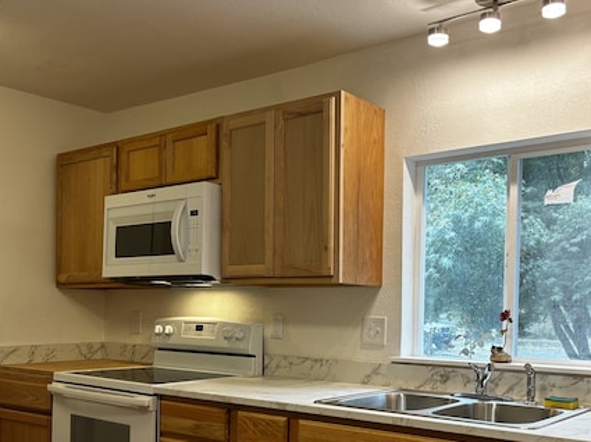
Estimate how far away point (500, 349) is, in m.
2.514
